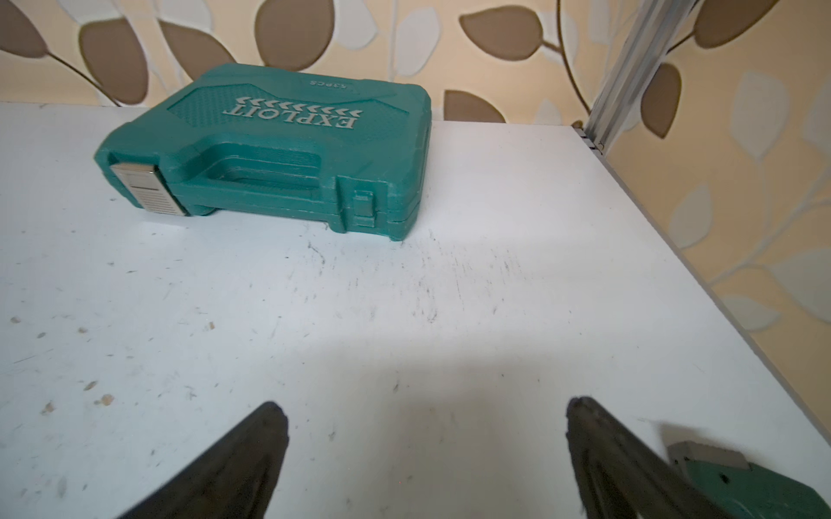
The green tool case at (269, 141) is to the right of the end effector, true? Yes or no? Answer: No.
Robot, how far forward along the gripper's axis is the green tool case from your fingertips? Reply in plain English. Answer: 0.192 metres along the approach axis.
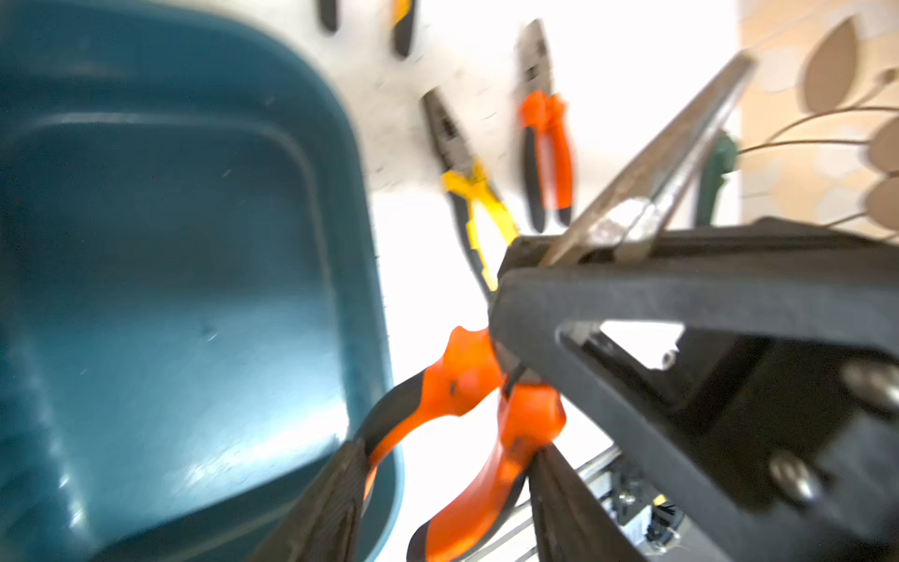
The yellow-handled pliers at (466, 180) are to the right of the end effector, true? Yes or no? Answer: Yes.
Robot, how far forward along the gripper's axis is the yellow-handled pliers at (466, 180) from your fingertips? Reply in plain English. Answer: 0.177 metres along the approach axis.
